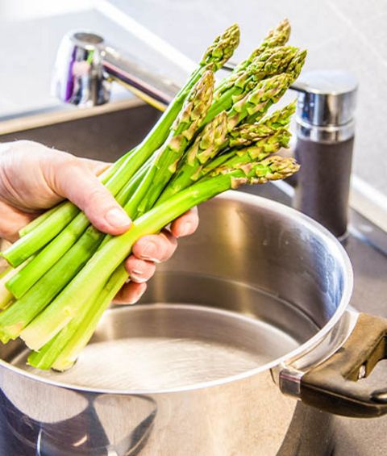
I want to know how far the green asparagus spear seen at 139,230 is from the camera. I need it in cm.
The green asparagus spear seen at 139,230 sits about 85.8 centimeters away.

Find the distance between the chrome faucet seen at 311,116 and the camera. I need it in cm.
101.5 centimeters, roughly.

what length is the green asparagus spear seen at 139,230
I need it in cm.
It measures roughly 20.3 centimeters.

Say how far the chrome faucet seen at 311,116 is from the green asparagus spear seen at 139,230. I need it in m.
~0.220 meters

